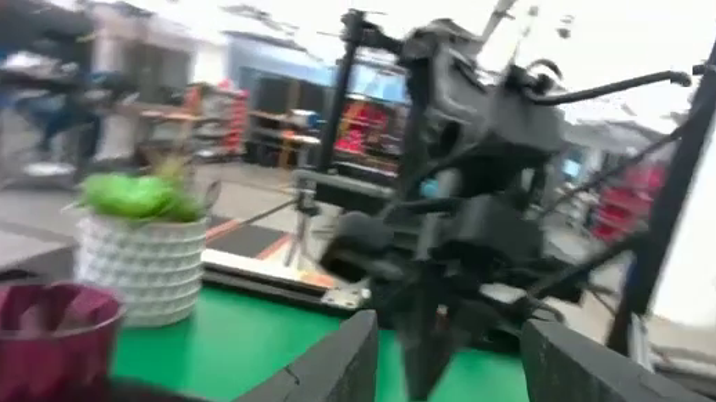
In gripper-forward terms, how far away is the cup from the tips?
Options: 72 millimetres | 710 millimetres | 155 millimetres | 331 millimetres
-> 155 millimetres
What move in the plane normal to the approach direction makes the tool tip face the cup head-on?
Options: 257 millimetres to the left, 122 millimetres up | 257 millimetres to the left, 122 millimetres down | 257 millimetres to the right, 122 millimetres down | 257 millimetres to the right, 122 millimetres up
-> 257 millimetres to the left, 122 millimetres down
